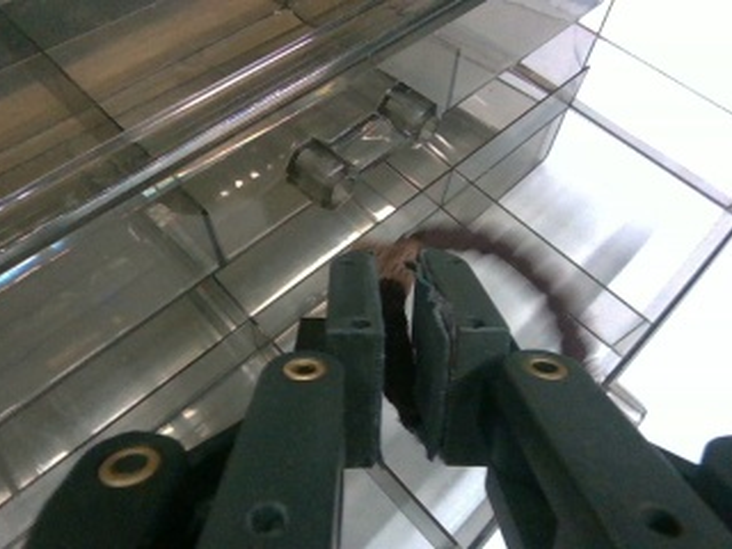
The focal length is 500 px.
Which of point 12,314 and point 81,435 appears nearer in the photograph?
point 81,435

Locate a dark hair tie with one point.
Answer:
(504, 257)

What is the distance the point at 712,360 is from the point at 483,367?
0.144 meters

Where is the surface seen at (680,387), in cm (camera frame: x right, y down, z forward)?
(10.5, 3.8, 17.0)

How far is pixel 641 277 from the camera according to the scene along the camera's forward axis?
0.193 meters

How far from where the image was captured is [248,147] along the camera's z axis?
0.087 meters

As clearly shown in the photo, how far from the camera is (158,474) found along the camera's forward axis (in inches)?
2.18

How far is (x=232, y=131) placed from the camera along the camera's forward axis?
8.2 cm

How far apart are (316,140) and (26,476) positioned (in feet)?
0.444

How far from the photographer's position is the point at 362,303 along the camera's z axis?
8.4 cm

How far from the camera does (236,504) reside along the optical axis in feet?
0.158

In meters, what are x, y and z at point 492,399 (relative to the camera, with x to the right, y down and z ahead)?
(0.018, 0.018, 0.072)

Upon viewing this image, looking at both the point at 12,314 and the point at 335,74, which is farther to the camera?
the point at 12,314

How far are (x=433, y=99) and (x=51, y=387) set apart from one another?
15.0 cm

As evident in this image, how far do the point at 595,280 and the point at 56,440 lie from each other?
0.642 feet

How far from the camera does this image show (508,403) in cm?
6.8

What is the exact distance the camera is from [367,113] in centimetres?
10.5
